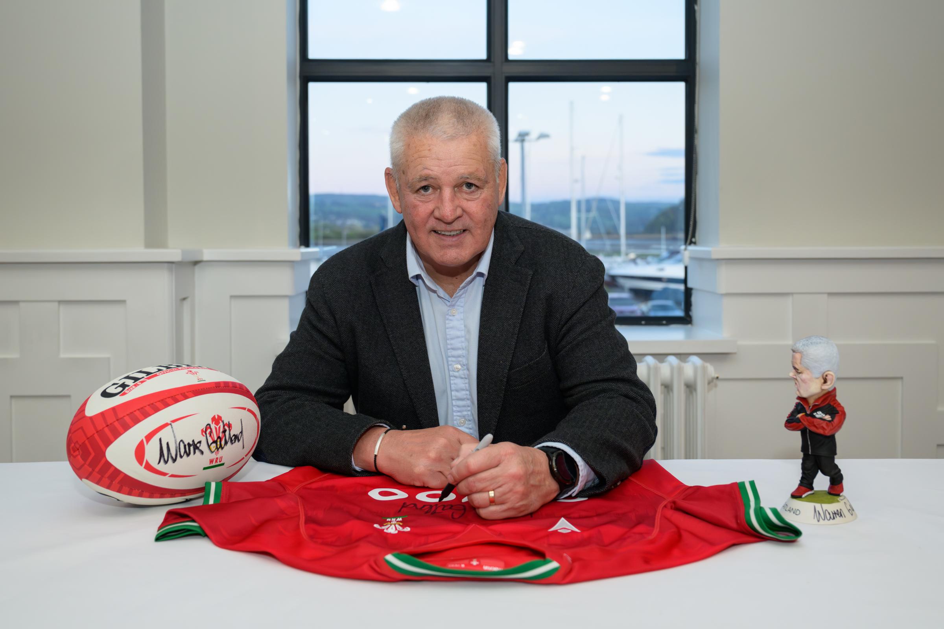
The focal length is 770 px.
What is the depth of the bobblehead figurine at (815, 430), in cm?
106.2
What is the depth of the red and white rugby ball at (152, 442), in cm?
116.2
